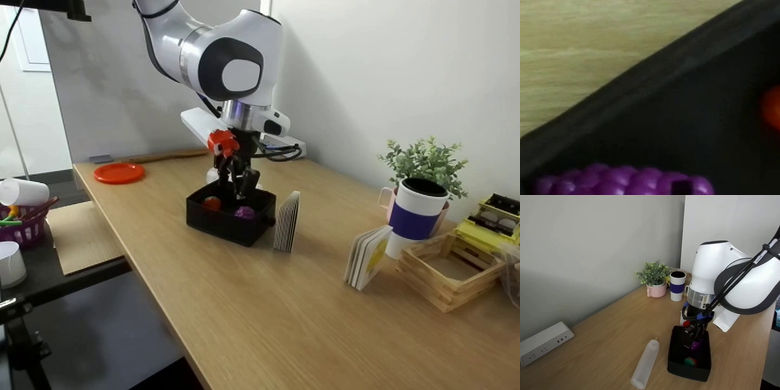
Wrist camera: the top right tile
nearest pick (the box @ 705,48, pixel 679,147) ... box @ 705,48
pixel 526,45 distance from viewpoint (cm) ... 21.0
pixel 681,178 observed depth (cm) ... 18.7
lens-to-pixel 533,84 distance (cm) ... 21.3
